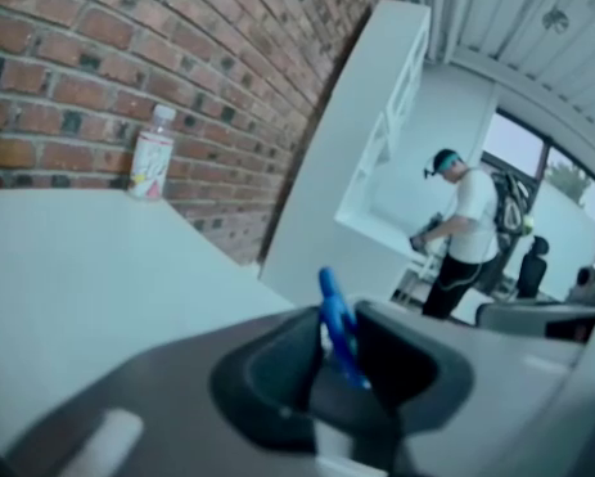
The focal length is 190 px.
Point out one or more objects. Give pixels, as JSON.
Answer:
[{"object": "blue handle", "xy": [334, 325]}]

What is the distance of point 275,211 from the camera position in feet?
3.123

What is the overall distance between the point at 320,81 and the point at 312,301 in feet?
3.251

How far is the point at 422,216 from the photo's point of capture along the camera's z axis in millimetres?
1608

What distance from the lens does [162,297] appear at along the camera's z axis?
19.4 cm

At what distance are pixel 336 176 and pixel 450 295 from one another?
1.016 meters

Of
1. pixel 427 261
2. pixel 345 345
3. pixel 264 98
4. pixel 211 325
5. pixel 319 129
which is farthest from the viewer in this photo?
pixel 427 261

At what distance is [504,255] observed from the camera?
4.964 ft

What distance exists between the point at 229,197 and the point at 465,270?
129.0 cm

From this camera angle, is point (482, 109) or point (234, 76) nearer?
point (234, 76)

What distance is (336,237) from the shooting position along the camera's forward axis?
79.3cm

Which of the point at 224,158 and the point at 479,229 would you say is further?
the point at 479,229

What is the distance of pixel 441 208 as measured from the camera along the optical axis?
4.994ft

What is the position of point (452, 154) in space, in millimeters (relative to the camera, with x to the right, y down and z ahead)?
(945, -502, 880)

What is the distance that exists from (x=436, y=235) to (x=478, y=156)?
1.288 m

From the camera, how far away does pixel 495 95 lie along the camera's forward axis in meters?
1.025

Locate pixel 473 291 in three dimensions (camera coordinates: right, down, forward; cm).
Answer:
(207.2, 72.4, 175.3)

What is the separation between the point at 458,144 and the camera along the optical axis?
4.387 feet
